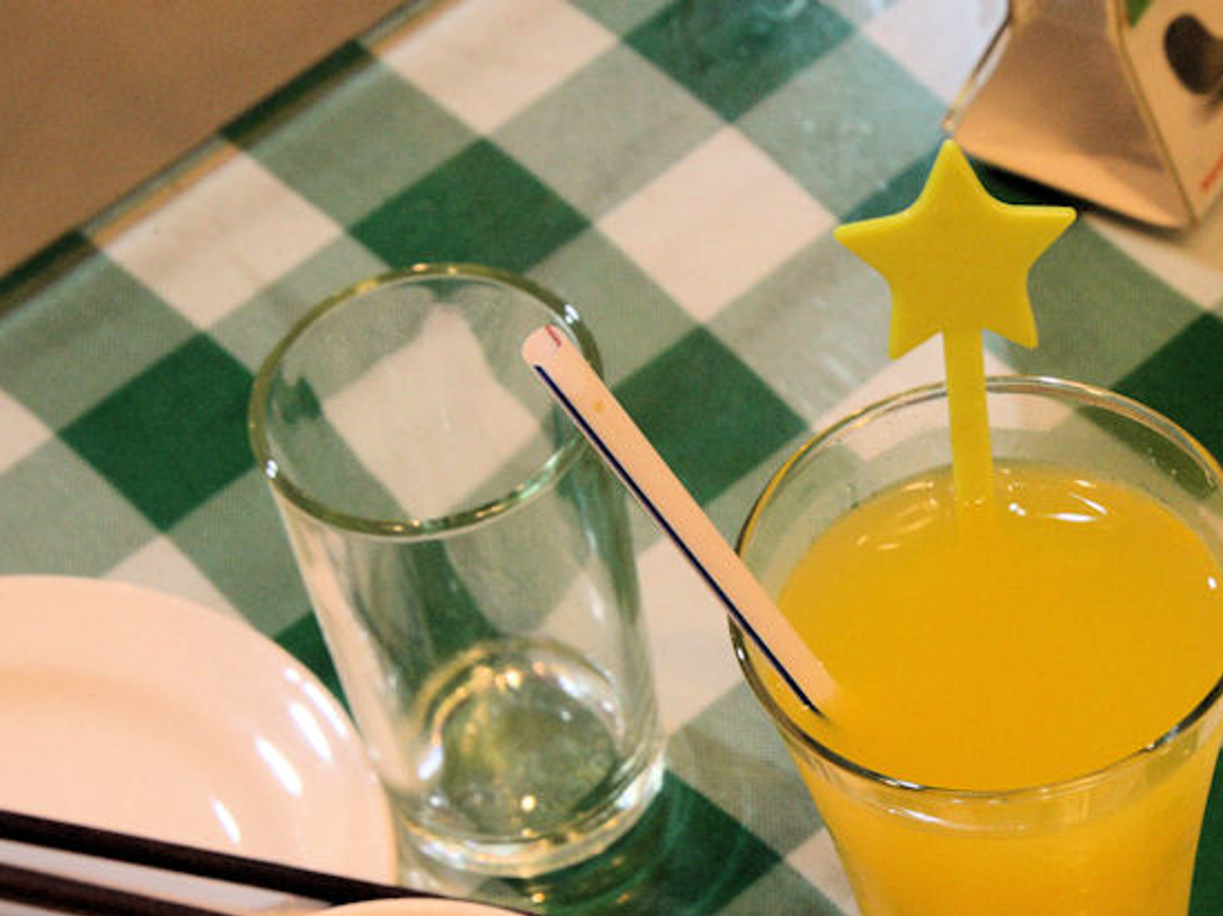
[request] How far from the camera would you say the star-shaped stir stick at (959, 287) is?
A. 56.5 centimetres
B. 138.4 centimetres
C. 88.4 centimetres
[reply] A
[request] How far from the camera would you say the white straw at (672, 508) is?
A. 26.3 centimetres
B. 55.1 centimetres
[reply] B
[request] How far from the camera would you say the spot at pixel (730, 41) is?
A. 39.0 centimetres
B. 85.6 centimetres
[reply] B
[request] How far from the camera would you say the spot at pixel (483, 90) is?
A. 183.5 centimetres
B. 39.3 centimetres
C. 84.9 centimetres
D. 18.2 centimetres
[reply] C
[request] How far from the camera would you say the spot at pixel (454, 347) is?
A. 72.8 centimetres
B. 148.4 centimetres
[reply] A
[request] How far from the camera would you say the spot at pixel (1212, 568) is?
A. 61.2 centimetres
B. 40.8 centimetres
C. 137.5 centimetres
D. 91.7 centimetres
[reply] A
